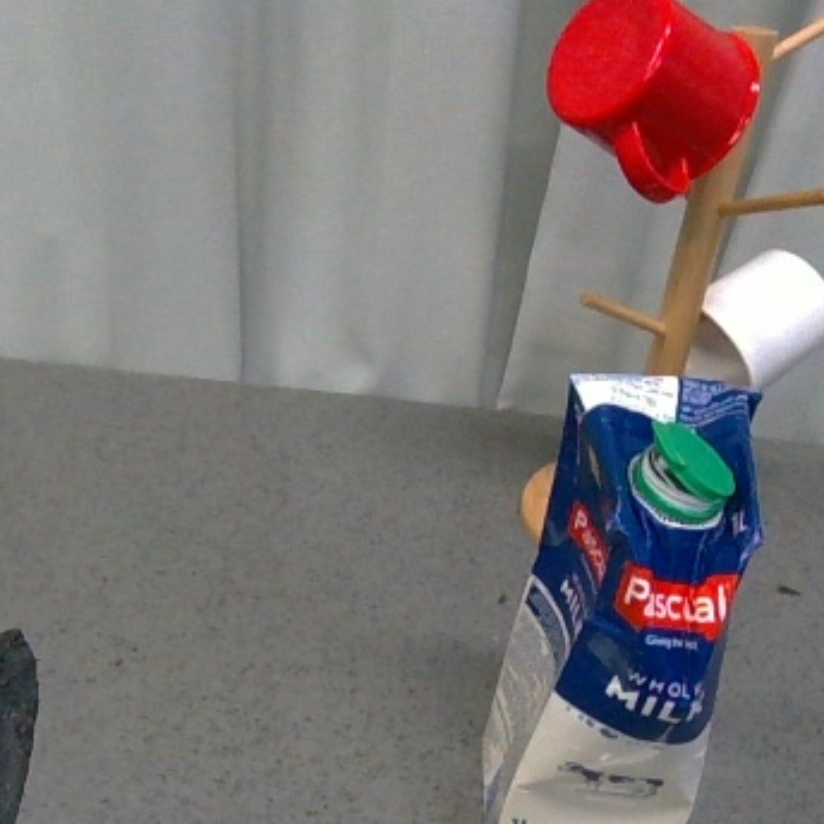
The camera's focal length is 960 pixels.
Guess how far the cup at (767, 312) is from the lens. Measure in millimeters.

Maybe 515 mm.

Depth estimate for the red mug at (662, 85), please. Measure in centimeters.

The red mug at (662, 85) sits about 40.1 cm away.

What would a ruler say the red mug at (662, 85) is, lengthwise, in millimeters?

My estimate is 91 mm.

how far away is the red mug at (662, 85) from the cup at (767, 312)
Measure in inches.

Straight line: 6.5 in.

